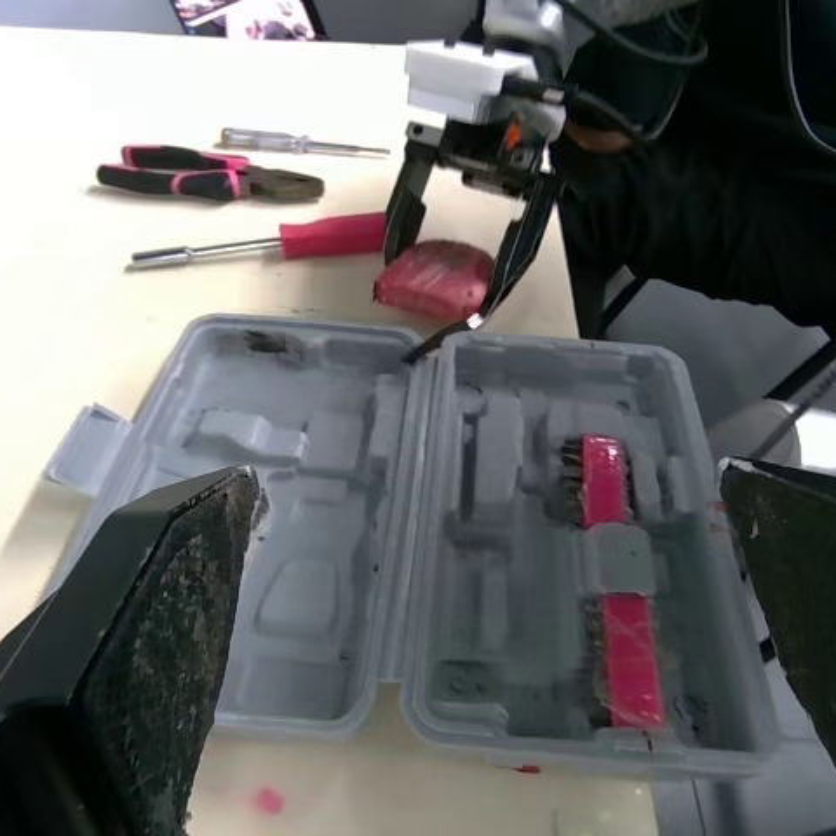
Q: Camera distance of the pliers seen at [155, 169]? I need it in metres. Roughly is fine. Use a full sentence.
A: The pliers seen at [155, 169] appears at a camera distance of 0.46 m.
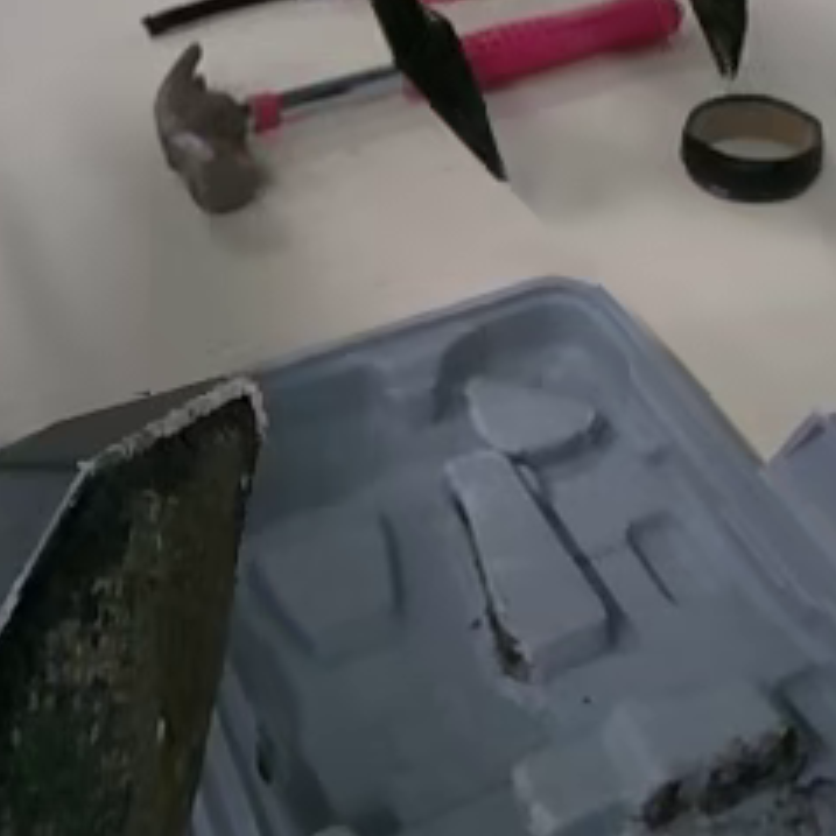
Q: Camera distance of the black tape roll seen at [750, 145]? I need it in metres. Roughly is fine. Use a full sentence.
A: The black tape roll seen at [750, 145] appears at a camera distance of 0.40 m.
